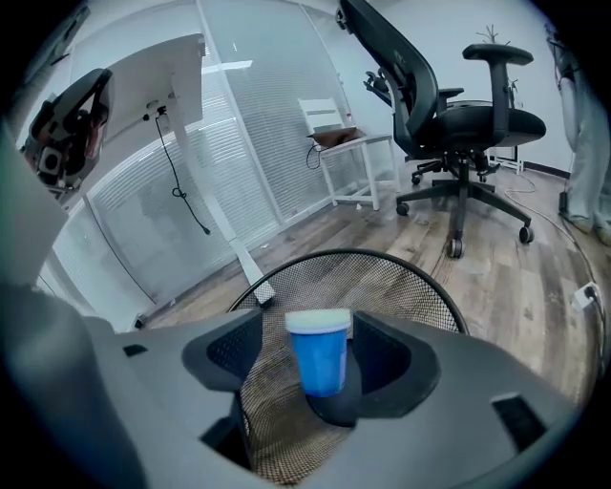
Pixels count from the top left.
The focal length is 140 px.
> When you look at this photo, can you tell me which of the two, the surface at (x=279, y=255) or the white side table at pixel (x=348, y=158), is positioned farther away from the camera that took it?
The white side table at pixel (x=348, y=158).
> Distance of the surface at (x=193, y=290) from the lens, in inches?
27.9 in.
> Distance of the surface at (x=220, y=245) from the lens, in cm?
83.9 cm.
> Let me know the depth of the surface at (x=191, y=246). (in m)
0.741 m.
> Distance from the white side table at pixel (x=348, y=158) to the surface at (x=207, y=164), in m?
1.194 m.
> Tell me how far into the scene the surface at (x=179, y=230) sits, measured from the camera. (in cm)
68.4 cm.
